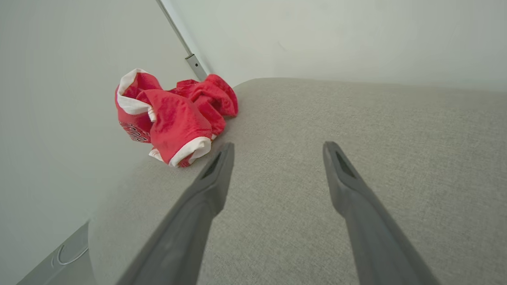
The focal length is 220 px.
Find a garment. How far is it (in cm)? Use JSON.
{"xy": [171, 119], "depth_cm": 33.3}
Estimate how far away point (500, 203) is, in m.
0.165
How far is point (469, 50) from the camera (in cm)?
37.5
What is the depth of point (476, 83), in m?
0.399
